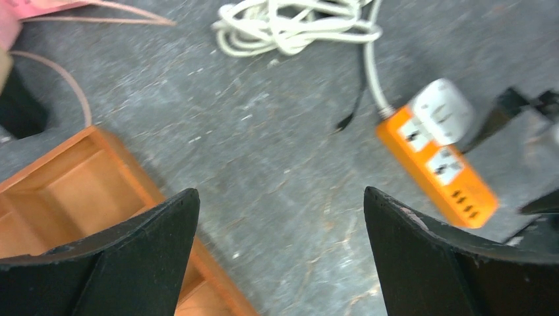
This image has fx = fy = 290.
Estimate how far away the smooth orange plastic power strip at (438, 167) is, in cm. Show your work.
Actual size ≈ 16.1 cm
Endpoints: (394, 114), (485, 223)
Apparent size = √((485 − 394)² + (223 − 114)²) = 142 px
Depth = focal length × actual size / apparent size = 290 × 16.1 / 142 = 32.9 cm
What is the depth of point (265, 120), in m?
0.323
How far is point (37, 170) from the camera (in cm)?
24.1
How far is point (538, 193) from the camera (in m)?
0.373
